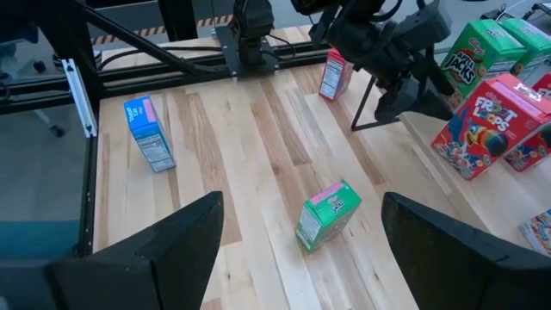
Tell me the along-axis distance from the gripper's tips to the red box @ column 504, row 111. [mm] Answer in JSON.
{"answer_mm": 214}
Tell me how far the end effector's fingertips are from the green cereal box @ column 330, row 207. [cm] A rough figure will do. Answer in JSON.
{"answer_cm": 28}
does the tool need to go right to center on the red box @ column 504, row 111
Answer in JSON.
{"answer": true}
